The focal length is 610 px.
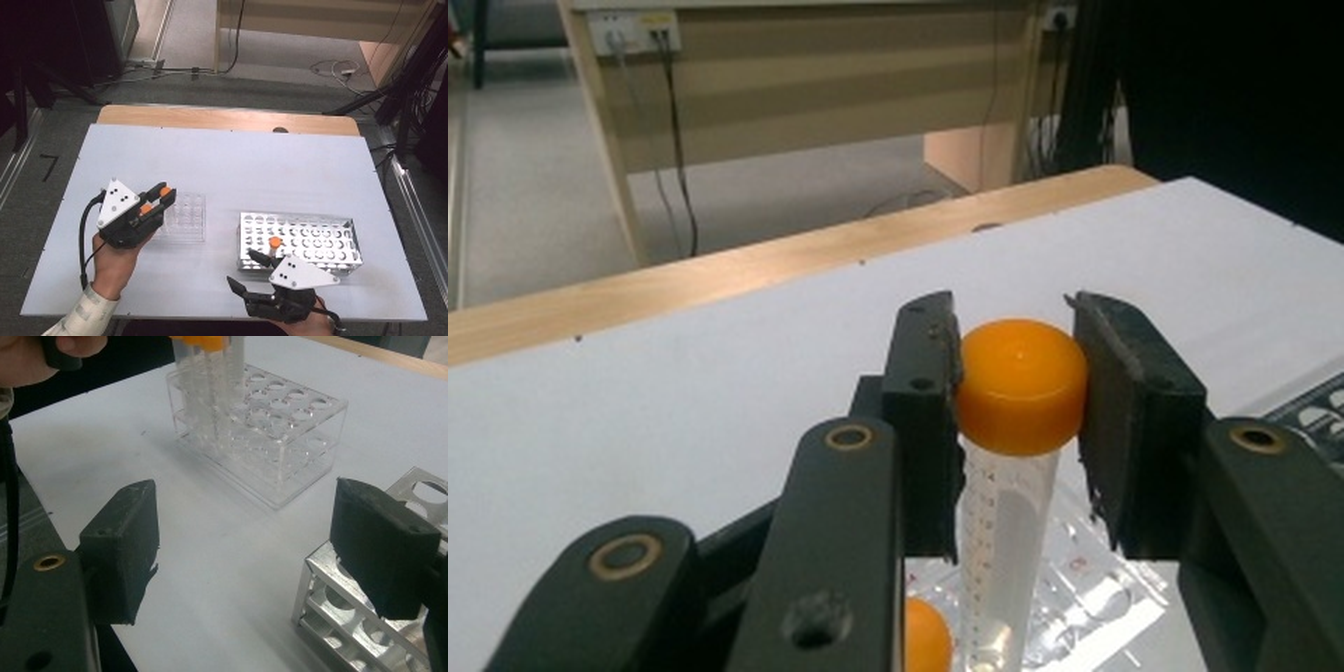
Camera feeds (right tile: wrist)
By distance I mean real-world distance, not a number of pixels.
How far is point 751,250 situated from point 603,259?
152.8 cm

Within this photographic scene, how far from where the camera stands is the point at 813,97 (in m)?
1.545

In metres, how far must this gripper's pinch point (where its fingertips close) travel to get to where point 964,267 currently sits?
0.368

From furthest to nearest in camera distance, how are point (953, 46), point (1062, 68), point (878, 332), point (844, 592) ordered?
point (1062, 68) > point (953, 46) > point (878, 332) > point (844, 592)

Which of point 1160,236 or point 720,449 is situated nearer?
point 720,449

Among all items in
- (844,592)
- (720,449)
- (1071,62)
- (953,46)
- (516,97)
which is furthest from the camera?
(516,97)

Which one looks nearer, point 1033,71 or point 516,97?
point 1033,71

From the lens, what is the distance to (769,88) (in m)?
1.493

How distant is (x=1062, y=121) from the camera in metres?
1.592

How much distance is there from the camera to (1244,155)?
1.211 m

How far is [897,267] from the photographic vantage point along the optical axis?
47.1 cm

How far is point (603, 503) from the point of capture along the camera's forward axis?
29.7cm

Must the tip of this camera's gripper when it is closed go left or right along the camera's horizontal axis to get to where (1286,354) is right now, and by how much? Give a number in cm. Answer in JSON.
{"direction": "right", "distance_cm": 24.2}

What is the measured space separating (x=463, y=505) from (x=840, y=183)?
2.036m

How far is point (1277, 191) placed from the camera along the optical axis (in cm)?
115.8

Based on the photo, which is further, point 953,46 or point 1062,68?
point 1062,68

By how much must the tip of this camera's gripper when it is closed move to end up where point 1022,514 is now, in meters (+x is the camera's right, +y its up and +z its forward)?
(0.001, -0.024, -0.010)

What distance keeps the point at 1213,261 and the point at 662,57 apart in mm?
1301

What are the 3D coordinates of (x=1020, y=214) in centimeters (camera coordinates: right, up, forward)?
(12.4, 12.0, 58.9)

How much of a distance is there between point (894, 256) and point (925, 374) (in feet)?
1.340

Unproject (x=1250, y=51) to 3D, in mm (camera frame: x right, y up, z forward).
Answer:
(700, 563, 1133)

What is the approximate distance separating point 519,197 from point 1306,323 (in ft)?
7.990

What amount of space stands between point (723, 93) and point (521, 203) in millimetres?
1127

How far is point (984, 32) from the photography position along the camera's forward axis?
1.621 meters

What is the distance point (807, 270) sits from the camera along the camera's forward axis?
1.638 feet

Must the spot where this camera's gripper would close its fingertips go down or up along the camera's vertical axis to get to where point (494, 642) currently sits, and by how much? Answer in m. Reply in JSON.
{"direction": "down", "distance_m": 0.110}

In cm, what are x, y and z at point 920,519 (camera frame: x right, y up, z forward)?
(0.3, -2.4, 8.1)
